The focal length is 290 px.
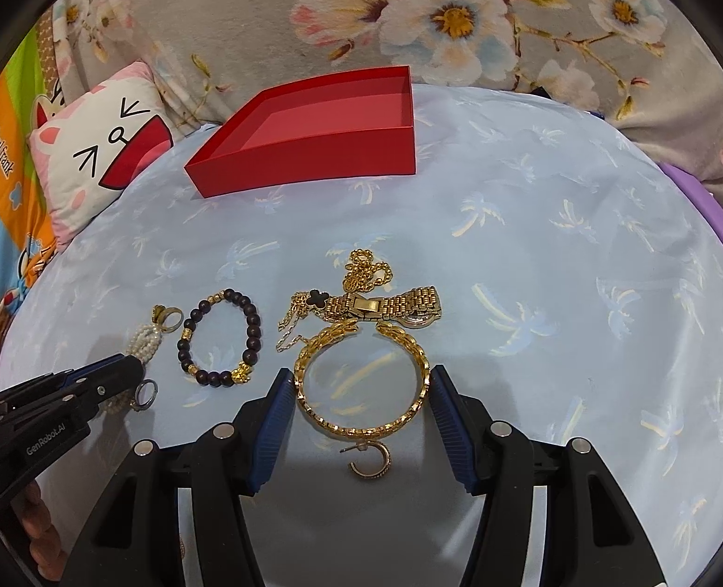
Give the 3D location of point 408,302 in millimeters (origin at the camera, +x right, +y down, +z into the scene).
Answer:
(24, 5, 144)

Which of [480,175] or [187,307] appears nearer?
[187,307]

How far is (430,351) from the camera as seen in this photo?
0.133m

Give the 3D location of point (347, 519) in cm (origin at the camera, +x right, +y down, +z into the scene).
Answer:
(-0.6, 8.9, 8.8)

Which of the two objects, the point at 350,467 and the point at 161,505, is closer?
the point at 161,505

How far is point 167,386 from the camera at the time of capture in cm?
13.6

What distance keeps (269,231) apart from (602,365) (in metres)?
0.240

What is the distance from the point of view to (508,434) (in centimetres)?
7.0

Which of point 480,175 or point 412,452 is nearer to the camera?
point 412,452

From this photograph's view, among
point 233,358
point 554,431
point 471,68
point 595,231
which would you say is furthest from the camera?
point 471,68

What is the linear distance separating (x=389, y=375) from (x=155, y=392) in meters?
0.138

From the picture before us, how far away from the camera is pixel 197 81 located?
0.412m

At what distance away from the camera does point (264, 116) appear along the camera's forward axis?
1.273 feet

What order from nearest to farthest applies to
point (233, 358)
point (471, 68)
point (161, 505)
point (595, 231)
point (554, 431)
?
point (161, 505)
point (554, 431)
point (233, 358)
point (595, 231)
point (471, 68)

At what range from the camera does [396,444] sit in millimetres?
107

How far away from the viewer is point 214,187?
27.1cm

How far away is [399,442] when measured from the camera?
10.7cm

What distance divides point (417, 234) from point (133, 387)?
0.684 ft

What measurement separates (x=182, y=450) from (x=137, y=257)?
26.1cm

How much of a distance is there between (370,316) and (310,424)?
0.203 feet

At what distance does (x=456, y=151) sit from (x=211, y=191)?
0.867 ft

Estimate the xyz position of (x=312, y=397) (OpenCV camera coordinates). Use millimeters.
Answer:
(-23, 48, 125)

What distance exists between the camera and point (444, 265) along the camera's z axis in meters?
0.167
